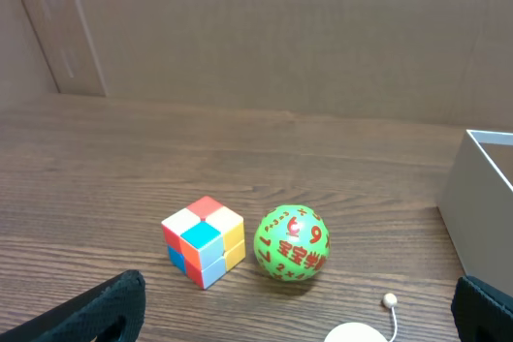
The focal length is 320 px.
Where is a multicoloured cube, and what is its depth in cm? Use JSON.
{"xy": [205, 228], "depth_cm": 26.1}
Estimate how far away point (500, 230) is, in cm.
24.5
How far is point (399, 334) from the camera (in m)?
0.244
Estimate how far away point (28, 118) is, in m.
0.524
